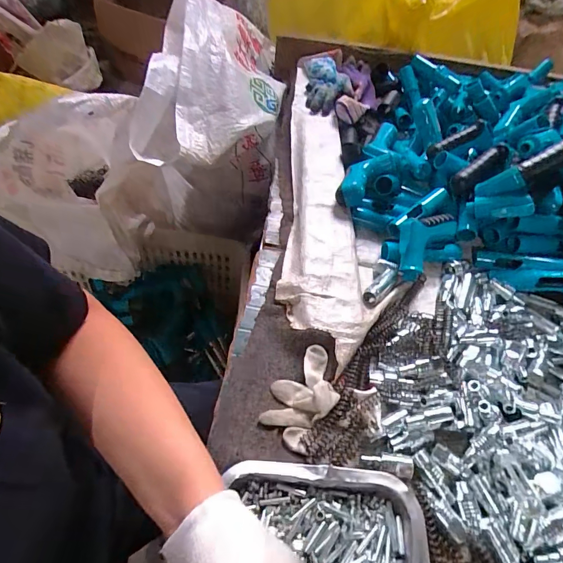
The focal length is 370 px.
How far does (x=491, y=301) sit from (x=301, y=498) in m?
0.38

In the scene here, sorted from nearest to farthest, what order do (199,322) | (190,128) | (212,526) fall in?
(212,526) < (190,128) < (199,322)

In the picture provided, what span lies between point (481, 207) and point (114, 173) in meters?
0.68

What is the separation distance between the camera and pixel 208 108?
640 mm

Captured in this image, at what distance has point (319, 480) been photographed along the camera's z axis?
1.155 feet

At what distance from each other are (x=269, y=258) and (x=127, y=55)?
1686 millimetres

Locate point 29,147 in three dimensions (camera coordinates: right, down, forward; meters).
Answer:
(-0.587, -0.314, 0.868)

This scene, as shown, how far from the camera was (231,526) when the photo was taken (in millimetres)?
247

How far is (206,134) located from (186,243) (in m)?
0.32

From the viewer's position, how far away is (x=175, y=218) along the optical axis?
38.88 inches

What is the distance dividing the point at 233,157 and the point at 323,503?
56.5cm

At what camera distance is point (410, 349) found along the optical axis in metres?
0.45

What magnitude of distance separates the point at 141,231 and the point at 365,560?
751 mm

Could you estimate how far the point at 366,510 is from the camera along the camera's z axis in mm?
353

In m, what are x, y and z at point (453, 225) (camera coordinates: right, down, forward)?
(0.264, -0.087, 0.563)

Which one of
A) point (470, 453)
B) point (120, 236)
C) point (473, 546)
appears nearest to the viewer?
point (473, 546)

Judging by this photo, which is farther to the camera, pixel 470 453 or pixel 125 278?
pixel 125 278

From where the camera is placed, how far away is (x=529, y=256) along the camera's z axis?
55.2 cm

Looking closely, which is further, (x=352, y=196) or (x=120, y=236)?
(x=120, y=236)

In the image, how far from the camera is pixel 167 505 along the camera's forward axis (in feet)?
0.86

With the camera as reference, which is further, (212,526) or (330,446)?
(330,446)

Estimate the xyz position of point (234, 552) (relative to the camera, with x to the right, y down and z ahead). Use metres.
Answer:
(-0.029, 0.165, 0.238)

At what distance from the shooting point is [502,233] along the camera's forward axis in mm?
560
